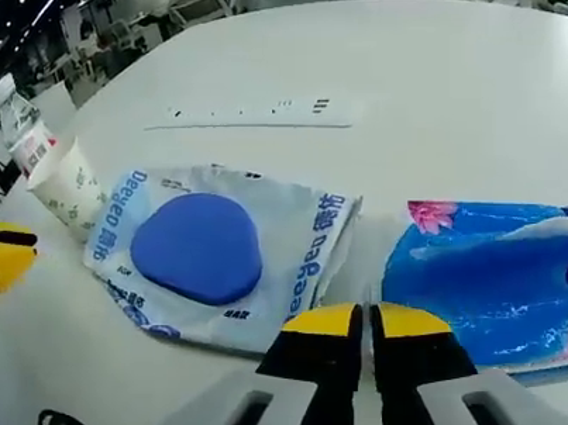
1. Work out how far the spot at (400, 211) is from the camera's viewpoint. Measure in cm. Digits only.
18.4
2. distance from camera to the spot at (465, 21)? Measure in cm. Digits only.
39.7
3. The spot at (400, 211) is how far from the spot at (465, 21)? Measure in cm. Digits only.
48.8
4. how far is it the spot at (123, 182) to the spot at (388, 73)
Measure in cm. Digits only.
30.9
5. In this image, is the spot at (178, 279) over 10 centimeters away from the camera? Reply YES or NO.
YES
